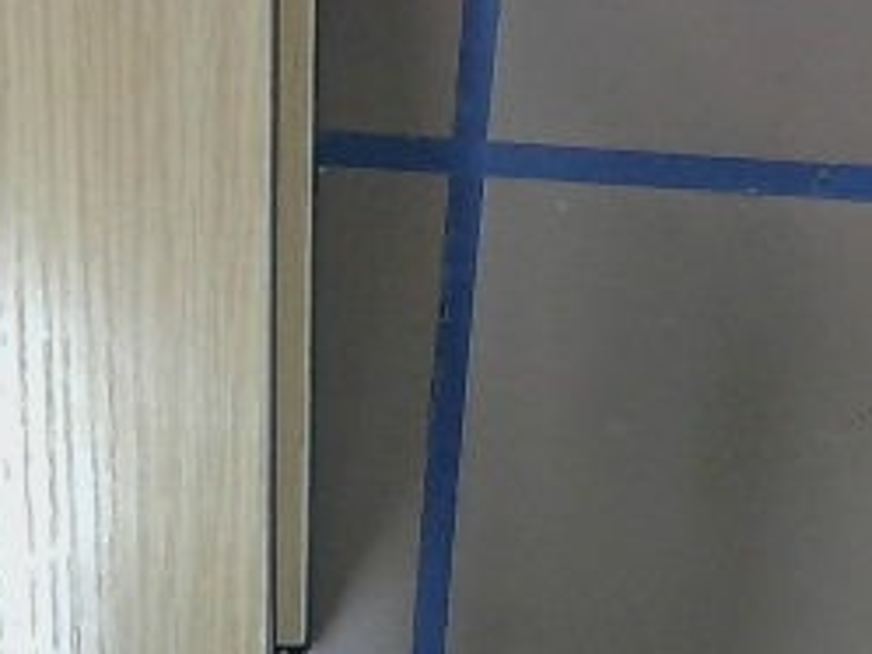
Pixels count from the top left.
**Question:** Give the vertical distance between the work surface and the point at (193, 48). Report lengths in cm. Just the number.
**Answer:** 7

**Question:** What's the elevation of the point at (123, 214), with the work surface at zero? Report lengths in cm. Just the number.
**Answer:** 8

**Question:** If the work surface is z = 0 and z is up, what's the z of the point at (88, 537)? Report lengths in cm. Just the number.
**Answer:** 8

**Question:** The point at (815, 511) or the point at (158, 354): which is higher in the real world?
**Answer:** point at (158, 354)

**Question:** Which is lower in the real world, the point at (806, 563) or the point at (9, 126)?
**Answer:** point at (806, 563)

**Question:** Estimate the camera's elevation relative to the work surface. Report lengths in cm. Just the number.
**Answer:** 48

